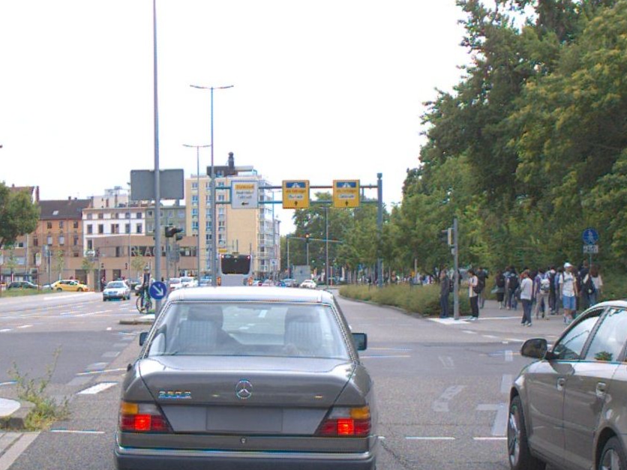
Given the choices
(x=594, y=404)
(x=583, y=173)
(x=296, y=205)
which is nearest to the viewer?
(x=594, y=404)

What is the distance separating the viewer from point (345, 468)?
670cm

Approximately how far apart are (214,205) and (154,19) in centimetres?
3315

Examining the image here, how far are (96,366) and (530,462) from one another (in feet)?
40.3

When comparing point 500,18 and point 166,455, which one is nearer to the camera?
point 166,455

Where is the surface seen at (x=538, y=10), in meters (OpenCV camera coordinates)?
(12.32, -11.77, 67.72)

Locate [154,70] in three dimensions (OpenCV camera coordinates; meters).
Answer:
(-5.16, -5.11, 39.30)

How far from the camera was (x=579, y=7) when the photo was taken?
6717cm

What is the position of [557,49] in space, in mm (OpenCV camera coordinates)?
(11617, -8473, 58998)

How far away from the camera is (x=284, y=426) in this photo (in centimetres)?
675

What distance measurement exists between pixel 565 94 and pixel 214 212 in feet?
98.9

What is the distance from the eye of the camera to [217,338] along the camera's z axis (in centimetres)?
783

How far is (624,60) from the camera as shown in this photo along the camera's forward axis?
45631 mm

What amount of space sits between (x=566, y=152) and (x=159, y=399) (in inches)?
1922

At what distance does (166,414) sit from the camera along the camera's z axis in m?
6.76

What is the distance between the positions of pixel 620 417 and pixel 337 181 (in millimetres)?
70957

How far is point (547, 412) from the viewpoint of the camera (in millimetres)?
8985

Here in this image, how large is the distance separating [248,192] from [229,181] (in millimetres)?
1440

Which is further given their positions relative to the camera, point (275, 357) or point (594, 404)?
point (594, 404)

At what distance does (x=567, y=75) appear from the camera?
53246mm

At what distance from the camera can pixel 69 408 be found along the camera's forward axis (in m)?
12.9

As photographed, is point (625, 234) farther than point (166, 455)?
Yes

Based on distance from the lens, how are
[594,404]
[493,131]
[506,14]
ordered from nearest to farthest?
[594,404] → [493,131] → [506,14]
